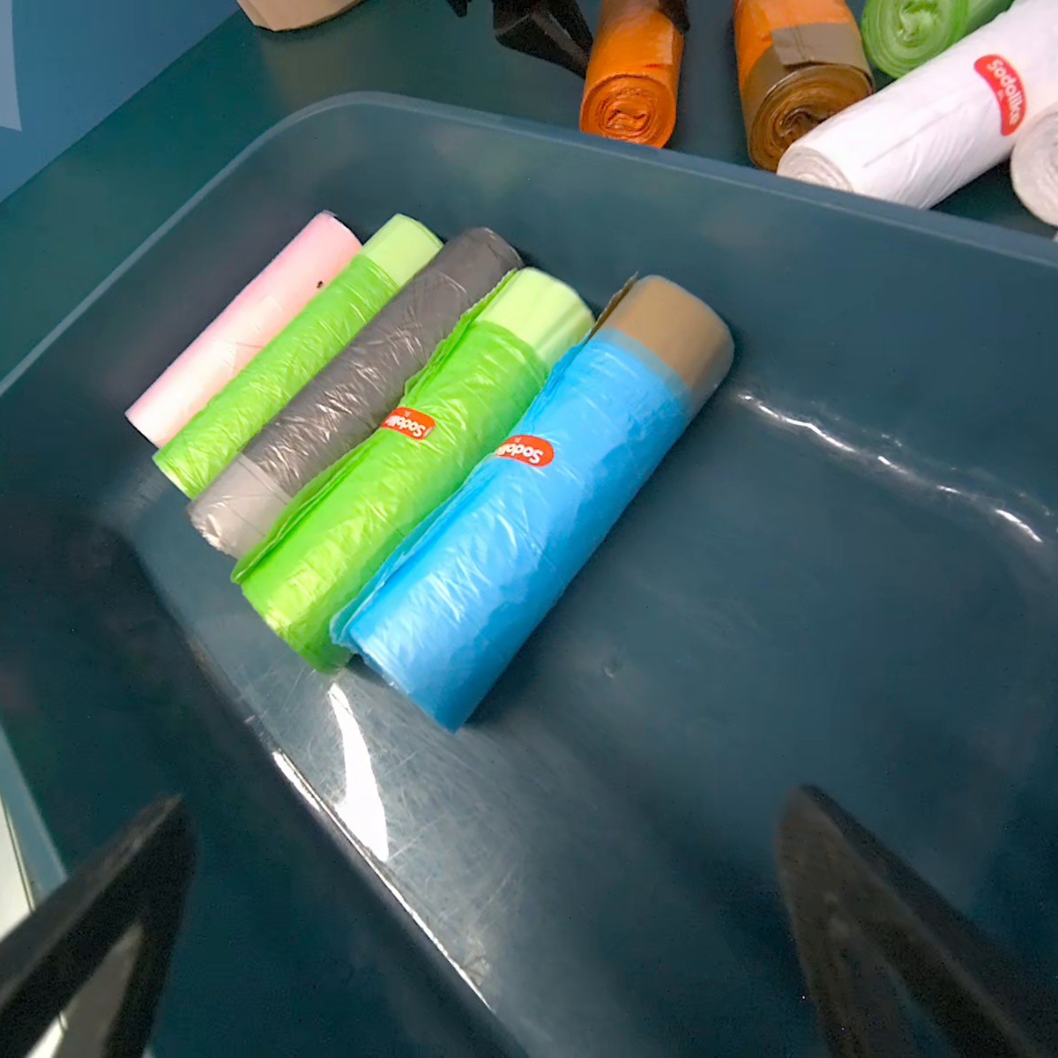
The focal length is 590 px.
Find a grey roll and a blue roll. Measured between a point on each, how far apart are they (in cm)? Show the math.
Grey roll: at (357, 387), depth ≈ 22.5 cm
Blue roll: at (439, 622), depth ≈ 16.8 cm
Offset in the image plane ≈ 8.0 cm
Depth offset = 22.5 − 16.8 = 5.7 cm
Straight-line distance = √(offset in the image plane² + depth offset²) = √(8.0² + 5.7²) = 9.8 cm
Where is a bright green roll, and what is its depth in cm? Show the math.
Position in the image: (398, 251)
Edges: (172, 479), (423, 227)
Size in the image = √((423 − 172)² + (479 − 227)²) = 356 px
Actual size ≈ 14.7 cm
Distance = focal length × actual size / size in the image = 590 × 14.7 / 356 = 24.4 cm
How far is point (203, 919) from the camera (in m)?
0.150
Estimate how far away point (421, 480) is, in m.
0.196
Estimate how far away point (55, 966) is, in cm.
6.7
